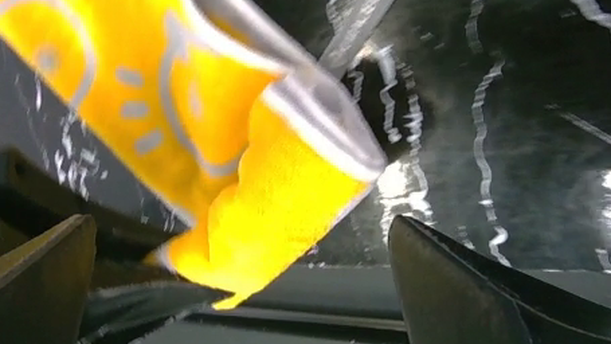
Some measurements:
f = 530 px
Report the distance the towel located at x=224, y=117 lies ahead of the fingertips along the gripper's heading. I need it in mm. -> ~100 millimetres
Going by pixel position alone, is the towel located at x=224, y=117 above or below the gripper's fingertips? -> above
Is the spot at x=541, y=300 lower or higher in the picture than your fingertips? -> lower
